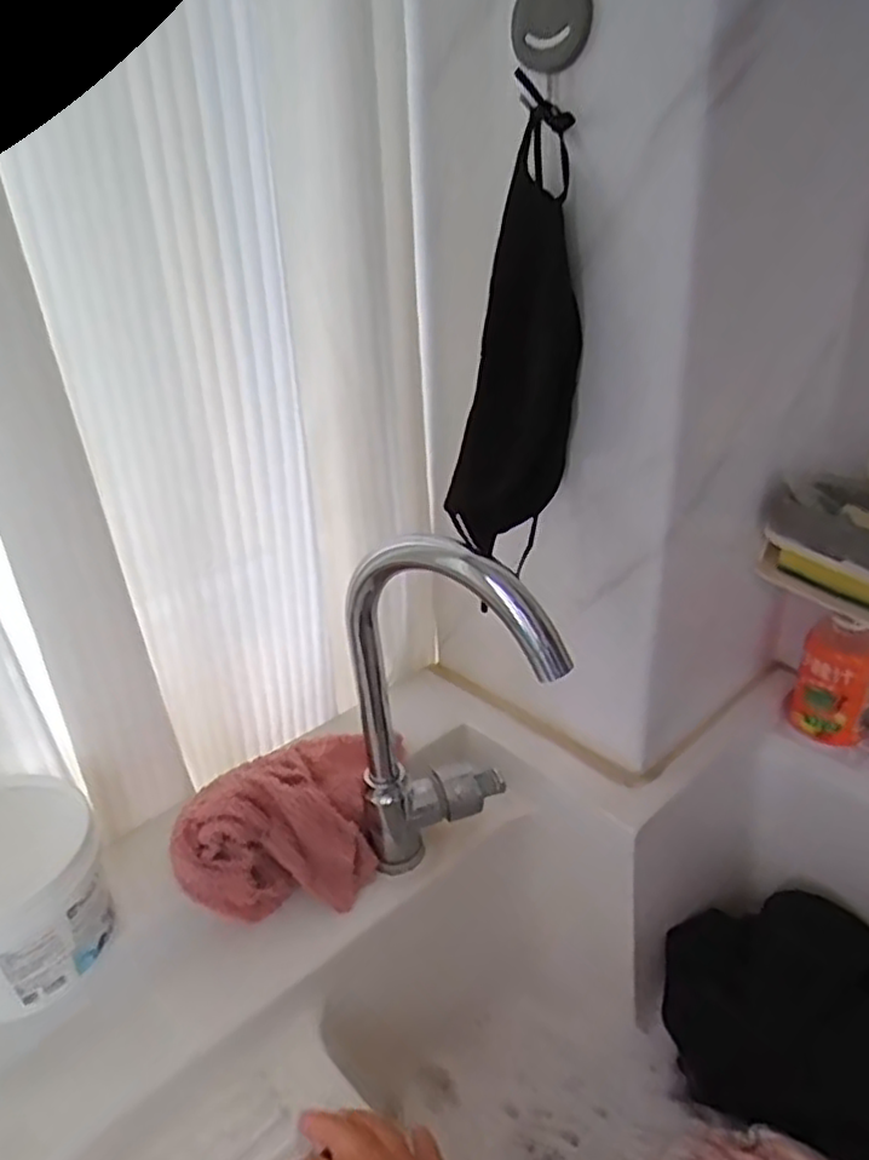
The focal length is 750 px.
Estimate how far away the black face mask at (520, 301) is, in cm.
54.6
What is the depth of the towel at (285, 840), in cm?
61.2
